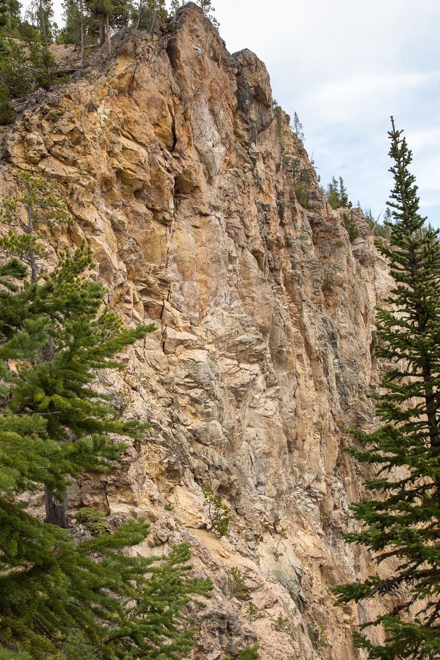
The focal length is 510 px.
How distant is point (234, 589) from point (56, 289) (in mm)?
11497

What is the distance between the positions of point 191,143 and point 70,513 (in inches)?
679

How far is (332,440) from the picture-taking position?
93.1ft

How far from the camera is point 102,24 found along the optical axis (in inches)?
1089

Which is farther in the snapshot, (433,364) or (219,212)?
(219,212)

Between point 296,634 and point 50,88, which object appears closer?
point 296,634

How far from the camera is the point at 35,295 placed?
4456mm

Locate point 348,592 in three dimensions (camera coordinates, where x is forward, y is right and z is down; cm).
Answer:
(879, 233, 474)

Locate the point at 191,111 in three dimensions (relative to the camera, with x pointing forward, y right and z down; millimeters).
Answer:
(22901, -1223, -9312)

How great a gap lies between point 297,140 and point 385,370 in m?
18.7

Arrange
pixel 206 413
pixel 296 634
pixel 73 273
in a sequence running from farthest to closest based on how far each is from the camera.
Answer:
pixel 206 413
pixel 296 634
pixel 73 273

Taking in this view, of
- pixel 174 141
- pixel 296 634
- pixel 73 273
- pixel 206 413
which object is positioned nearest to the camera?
pixel 73 273

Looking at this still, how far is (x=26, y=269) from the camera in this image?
4.99 metres

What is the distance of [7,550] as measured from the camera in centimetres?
298

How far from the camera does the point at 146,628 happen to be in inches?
168

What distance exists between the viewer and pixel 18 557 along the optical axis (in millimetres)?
3291

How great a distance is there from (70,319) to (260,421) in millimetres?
17898

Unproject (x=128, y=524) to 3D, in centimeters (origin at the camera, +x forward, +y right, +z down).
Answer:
(428, -79, 168)

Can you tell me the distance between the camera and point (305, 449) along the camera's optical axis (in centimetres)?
2554

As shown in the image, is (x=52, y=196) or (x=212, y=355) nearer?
(x=52, y=196)

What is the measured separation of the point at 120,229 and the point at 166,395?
5.92 meters

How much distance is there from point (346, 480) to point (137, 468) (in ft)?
67.6

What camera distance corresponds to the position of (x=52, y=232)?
15.2 meters
